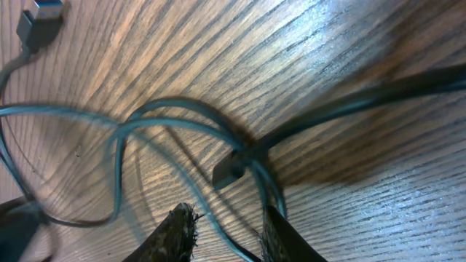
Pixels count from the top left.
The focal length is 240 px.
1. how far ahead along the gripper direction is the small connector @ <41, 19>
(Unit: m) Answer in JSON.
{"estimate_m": 0.066}
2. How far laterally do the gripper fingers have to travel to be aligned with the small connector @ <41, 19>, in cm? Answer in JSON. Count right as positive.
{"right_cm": -10.2}
